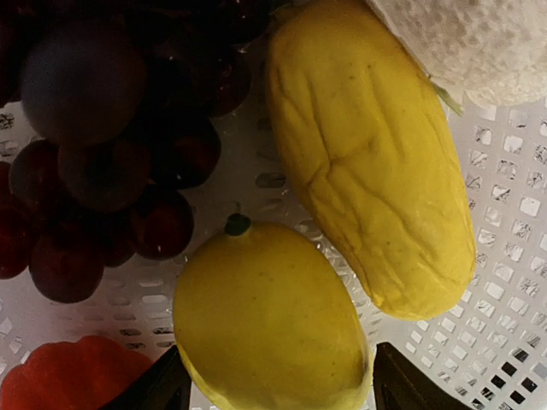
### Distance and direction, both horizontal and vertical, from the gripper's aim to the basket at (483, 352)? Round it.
Right 10 cm, then down 2 cm.

